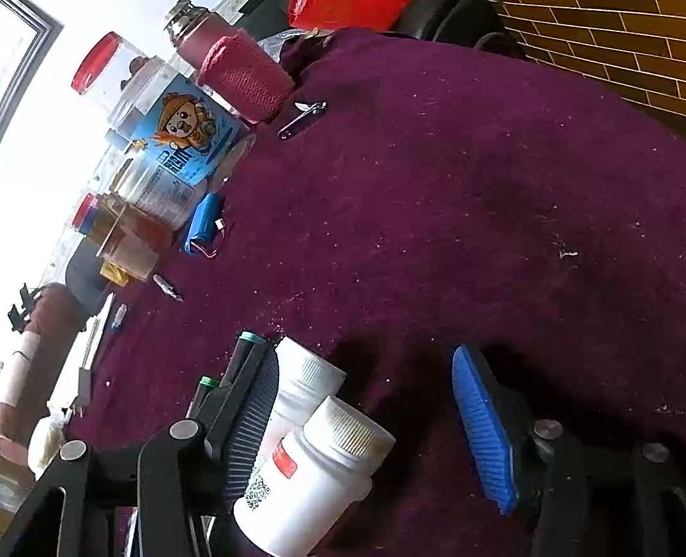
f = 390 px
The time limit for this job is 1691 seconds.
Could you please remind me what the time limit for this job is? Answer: The time limit for this job is 1691 seconds.
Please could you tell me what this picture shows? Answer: It shows a gripper's view of a purple-covered table with white bottles up close and jars, a flask and small items along the far edge.
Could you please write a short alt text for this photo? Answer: A robot gripper is open over a dark purple cloth, with white bottles beside one jaw and assorted containers in the background.
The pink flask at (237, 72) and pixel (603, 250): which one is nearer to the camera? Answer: Pixel (603, 250) is closer.
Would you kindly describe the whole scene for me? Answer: A black gripper with ridged pads, one of them blue, reaches over a table covered in a dark purple cloth. Two white bottles with ridged caps are next to its left jaw. Along the far left edge of the table are plastic containers, a pink flask, a blue battery pack and other small items.
